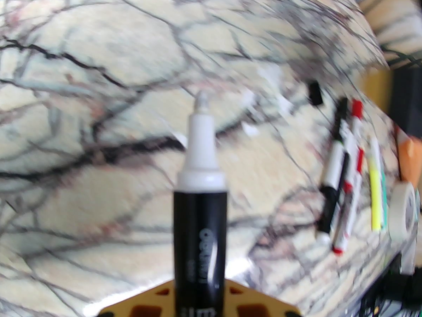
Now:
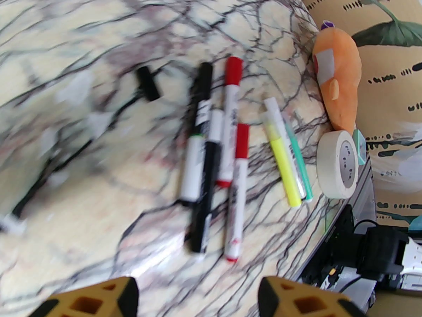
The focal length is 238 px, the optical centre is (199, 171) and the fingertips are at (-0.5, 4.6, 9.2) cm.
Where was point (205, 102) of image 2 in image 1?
[344, 121]
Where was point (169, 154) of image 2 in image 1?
[320, 151]
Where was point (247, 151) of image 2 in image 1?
[360, 170]
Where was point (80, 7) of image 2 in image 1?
[270, 18]
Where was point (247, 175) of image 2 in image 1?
[359, 188]
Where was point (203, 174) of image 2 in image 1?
[340, 173]
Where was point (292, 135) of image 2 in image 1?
[382, 172]
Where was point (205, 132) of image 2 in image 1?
[344, 144]
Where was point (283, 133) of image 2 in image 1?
[379, 168]
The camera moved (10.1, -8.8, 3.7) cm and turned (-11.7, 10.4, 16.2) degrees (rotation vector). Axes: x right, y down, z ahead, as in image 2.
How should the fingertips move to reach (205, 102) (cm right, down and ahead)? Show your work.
Match in image 1: (344, 121)
Lens distortion: too large to triangulate
Depth by eye ≈ 21.5 cm
Right of the camera ≈ 0.6 cm
Down from the camera ≈ -6.4 cm
Offset = (right, down, depth) − fingertips = (0.6, -6.4, 21.5) − (-0.5, 4.6, 9.2) = (1.1, -11.0, 12.3) cm
Between the fingers? no
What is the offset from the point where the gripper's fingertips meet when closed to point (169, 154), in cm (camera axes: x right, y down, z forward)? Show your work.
Match in image 1: (320, 151)
Lens distortion: too large to triangulate
Depth by eye ≈ 21.0 cm
Right of the camera = (x − centre x) × depth / focal length = (169 − 199) × 21.0 / 238 = -2.6 cm
Down from the camera = (y − centre y) × depth / focal length = (154 − 171) × 21.0 / 238 = -1.5 cm
Offset = (right, down, depth) − fingertips = (-2.6, -1.5, 21.0) − (-0.5, 4.6, 9.2) = (-2.1, -6.1, 11.8) cm
Between the fingers? no
